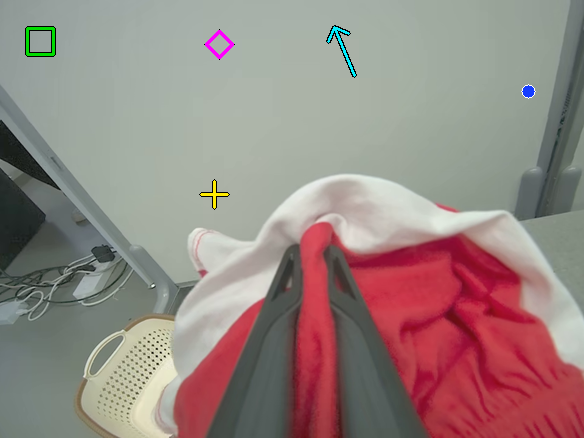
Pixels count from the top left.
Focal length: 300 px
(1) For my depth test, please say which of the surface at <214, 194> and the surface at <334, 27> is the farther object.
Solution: the surface at <214, 194>
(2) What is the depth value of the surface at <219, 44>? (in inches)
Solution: roughly 19.3 inches
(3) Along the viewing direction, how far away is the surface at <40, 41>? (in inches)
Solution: roughly 19.5 inches
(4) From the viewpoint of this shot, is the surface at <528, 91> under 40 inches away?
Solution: yes
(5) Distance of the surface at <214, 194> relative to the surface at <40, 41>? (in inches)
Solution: roughly 14.7 inches
